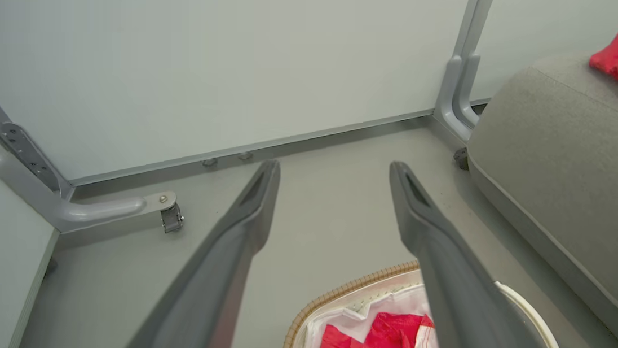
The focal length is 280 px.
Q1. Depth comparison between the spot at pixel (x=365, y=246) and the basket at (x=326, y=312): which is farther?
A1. the spot at pixel (x=365, y=246)

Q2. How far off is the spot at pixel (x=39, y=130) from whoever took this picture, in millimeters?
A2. ~553 mm

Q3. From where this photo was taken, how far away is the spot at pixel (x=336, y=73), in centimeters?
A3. ~65.0 cm

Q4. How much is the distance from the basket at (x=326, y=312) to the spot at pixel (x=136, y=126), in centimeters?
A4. ~54.1 cm

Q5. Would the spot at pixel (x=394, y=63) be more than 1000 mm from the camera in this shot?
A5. no

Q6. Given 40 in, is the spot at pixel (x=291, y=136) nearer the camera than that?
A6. yes

